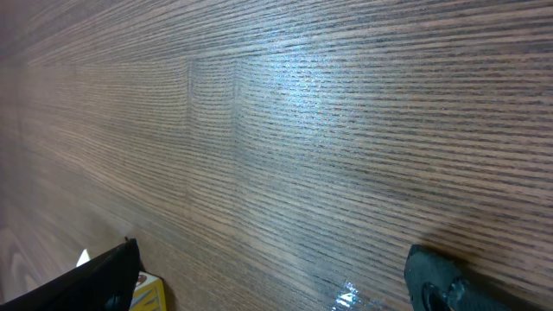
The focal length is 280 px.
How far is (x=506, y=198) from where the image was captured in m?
0.078

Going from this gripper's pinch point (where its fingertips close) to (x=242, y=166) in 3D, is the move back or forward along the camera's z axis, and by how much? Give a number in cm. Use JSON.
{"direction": "forward", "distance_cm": 3.6}

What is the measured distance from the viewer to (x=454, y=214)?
86mm

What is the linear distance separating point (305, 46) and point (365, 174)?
52 mm

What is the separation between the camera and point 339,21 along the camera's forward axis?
3.78 inches

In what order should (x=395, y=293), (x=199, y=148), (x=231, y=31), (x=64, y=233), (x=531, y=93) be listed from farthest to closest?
(x=64, y=233), (x=199, y=148), (x=231, y=31), (x=395, y=293), (x=531, y=93)

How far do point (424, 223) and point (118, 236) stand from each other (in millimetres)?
212

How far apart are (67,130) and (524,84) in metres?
0.311

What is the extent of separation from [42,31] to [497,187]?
36.8cm

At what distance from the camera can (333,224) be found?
11.0cm

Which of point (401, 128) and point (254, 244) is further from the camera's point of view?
point (254, 244)

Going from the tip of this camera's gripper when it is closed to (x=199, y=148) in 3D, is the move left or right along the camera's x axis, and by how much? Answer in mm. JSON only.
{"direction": "left", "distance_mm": 39}

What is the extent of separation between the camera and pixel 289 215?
0.121 meters

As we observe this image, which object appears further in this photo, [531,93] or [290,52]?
[290,52]

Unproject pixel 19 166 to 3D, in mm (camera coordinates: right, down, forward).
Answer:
(-350, 16, 381)

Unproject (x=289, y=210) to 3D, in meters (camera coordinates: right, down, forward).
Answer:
(0.006, 0.024, 0.120)

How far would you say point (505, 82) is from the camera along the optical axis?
74 mm

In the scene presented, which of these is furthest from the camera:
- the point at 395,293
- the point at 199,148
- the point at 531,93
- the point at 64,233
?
the point at 64,233

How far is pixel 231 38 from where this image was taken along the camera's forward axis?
12.3 centimetres

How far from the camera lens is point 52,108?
0.275 m

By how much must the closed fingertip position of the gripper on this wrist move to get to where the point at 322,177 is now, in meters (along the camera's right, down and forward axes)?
(0.019, -0.026, 0.014)

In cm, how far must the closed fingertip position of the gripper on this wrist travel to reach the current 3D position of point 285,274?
3.8

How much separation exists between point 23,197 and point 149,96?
371 millimetres

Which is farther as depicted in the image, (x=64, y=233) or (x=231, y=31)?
(x=64, y=233)

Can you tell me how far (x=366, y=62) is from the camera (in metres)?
0.093

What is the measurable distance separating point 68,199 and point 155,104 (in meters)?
0.187

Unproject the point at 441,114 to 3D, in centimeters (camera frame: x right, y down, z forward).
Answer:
(5.0, -1.2, 8.4)
